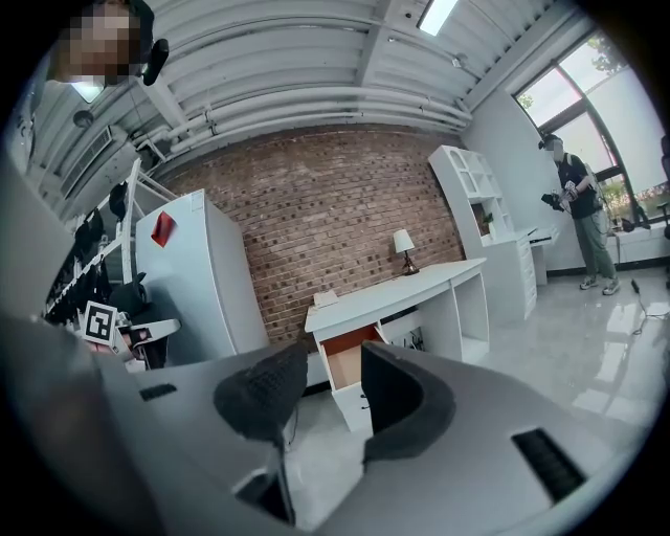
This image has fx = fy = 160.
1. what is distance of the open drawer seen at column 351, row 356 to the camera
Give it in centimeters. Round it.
74 centimeters
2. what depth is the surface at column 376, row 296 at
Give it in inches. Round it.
35 inches
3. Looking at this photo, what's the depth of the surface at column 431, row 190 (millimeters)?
1526 millimeters
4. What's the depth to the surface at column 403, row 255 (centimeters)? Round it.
139 centimeters
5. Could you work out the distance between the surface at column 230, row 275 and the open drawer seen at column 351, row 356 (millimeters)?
771 millimeters
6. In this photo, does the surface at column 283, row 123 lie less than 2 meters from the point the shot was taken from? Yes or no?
yes
